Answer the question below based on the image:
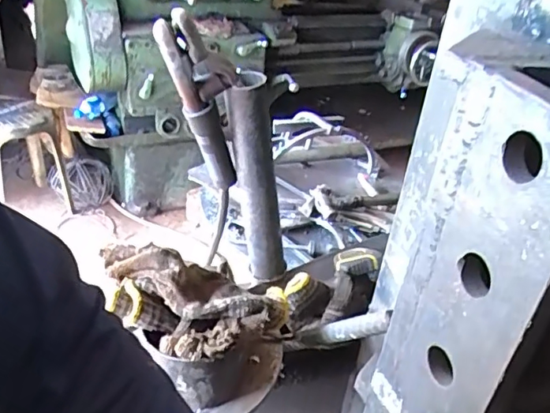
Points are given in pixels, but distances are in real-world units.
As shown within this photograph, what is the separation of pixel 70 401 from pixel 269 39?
2.032m

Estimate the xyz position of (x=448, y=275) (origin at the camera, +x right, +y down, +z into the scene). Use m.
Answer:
(0.131, 0.052, 0.409)

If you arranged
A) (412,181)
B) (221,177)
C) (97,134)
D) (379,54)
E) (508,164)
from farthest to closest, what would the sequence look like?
(379,54) → (97,134) → (221,177) → (412,181) → (508,164)

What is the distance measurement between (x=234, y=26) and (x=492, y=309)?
1961 mm

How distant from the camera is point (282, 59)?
2.235 metres

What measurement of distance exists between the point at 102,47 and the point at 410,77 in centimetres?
124.4

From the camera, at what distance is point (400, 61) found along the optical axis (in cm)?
231.5

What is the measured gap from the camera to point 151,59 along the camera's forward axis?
2048 millimetres

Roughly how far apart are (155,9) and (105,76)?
321mm

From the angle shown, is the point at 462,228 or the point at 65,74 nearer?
the point at 462,228

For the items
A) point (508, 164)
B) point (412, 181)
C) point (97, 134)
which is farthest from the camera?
point (97, 134)

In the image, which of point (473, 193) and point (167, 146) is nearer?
point (473, 193)

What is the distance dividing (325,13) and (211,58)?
2.003 meters

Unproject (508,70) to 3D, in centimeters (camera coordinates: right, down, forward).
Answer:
(15.1, -8.8, 35.0)

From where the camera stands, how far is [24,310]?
0.970ft

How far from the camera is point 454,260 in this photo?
0.401 metres

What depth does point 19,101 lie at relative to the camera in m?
2.271

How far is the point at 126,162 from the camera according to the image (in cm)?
232.2

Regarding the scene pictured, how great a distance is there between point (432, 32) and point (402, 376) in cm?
201.3

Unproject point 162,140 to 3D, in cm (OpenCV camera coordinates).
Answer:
(-45.9, -26.7, 221.8)

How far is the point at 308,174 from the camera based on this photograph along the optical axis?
109.1cm

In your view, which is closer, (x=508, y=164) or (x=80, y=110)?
(x=508, y=164)

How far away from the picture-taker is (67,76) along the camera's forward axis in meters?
2.327
